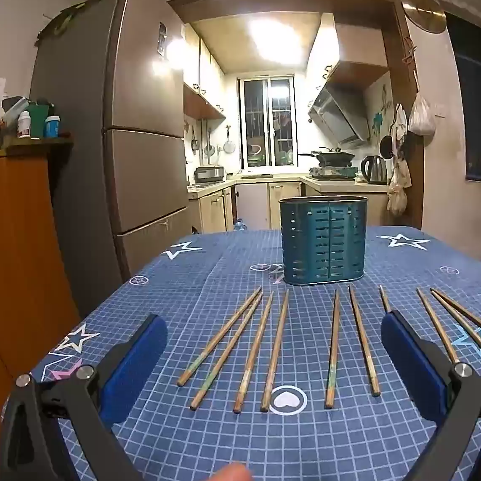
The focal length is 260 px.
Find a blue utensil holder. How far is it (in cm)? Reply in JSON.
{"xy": [323, 230], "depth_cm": 40.8}
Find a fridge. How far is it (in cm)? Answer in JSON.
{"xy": [112, 86], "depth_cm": 58.6}
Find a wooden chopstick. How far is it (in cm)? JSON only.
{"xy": [225, 328], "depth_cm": 31.1}
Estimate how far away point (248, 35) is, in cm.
194.9
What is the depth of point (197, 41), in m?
1.765
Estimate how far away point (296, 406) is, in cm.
19.5
